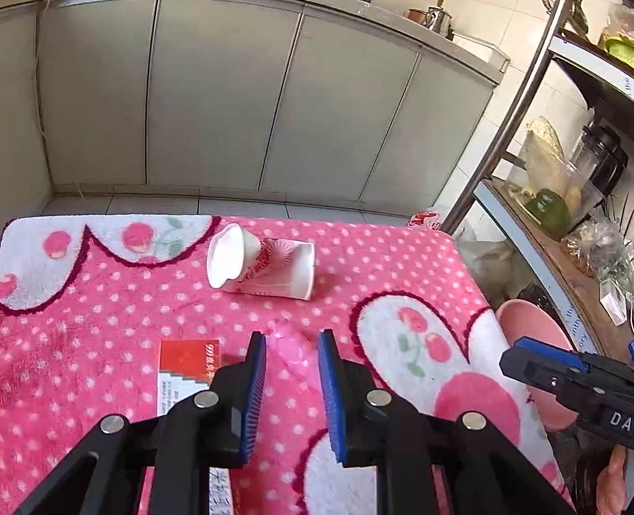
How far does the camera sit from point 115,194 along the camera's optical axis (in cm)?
92.9

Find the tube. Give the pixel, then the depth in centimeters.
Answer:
[290, 353], 21.3 centimeters

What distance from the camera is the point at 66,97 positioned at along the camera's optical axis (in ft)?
2.015

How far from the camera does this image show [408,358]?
0.261m

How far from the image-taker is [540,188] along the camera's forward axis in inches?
20.75

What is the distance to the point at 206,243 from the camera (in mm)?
268

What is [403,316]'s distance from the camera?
29.3 centimetres

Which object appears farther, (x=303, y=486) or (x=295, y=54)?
(x=295, y=54)

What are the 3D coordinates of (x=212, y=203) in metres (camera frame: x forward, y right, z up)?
(1.058, -0.370, 0.194)

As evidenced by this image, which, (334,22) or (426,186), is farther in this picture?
(426,186)

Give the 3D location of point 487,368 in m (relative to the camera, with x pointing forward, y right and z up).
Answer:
(0.276, 0.179, -0.113)

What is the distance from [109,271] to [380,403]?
239 millimetres

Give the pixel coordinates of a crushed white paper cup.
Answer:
[260, 263]

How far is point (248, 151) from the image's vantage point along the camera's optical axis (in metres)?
0.963

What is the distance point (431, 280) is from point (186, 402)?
0.313 m

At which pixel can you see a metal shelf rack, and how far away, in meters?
(550,232), 0.514 meters

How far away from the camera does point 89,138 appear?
743 mm

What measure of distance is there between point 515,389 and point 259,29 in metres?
0.933

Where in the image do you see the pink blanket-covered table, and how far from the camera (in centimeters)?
(93, 323), 18.6 centimeters

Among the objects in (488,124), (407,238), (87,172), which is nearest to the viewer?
(407,238)

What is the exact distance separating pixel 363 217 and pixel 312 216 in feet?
0.773
